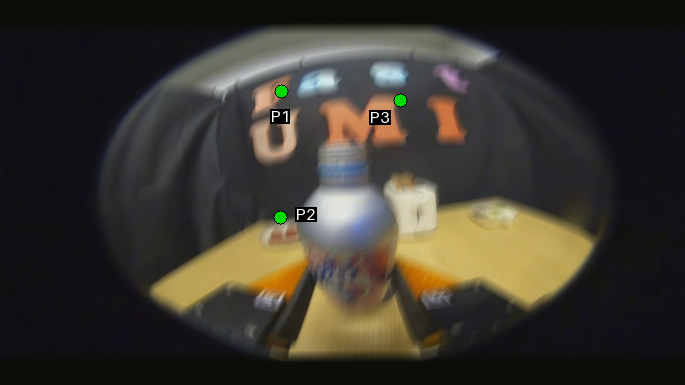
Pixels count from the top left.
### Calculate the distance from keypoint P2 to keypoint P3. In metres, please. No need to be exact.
Straight line: 0.91 m.

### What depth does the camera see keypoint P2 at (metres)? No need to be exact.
About 0.90 m from the camera.

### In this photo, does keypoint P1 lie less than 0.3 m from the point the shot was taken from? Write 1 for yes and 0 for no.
0

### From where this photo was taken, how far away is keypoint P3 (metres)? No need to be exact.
It's about 0.65 m away.

